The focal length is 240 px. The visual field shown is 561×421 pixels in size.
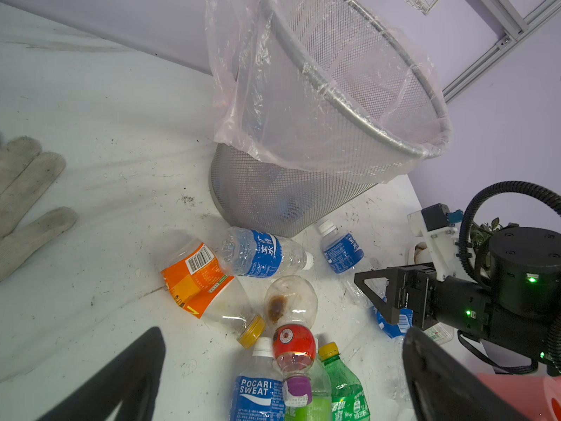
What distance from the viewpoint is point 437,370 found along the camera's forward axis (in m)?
0.074

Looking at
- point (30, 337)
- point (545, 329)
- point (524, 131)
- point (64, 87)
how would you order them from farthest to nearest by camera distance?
point (524, 131) → point (64, 87) → point (30, 337) → point (545, 329)

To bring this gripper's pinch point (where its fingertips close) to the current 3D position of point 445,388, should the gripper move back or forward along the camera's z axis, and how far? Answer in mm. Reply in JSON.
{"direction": "back", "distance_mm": 24}

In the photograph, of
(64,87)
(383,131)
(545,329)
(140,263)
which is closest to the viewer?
(383,131)

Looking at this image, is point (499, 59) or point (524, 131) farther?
point (499, 59)

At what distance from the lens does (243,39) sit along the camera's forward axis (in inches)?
7.64

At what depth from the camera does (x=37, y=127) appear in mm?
330

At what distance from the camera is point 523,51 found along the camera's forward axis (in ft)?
1.948

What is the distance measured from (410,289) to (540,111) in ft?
2.097

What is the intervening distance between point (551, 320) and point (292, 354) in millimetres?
252

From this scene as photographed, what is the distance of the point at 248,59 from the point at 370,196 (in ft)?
1.717

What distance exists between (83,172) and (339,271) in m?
0.424

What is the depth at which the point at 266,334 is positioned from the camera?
340mm

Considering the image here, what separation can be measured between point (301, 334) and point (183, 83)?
0.491m

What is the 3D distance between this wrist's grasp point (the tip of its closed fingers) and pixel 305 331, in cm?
23.2

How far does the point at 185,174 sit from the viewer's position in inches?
15.96

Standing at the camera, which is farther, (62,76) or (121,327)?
(62,76)

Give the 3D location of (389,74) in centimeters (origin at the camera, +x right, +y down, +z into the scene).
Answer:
(16.2, -18.9, 34.3)

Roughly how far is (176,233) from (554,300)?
42.6 cm

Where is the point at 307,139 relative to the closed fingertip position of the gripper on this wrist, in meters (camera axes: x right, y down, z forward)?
(0.022, -0.107, 0.110)

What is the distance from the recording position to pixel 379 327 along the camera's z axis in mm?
459

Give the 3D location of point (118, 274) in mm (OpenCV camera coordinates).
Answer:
(-203, 75, 303)

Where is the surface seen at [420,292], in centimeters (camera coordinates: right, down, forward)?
(17.1, 9.3, 28.5)

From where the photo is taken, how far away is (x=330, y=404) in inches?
11.78

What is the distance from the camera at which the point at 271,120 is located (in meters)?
0.207

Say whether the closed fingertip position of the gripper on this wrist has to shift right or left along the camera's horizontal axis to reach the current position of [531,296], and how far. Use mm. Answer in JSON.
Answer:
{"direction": "right", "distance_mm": 222}

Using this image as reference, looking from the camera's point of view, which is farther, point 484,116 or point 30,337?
point 484,116
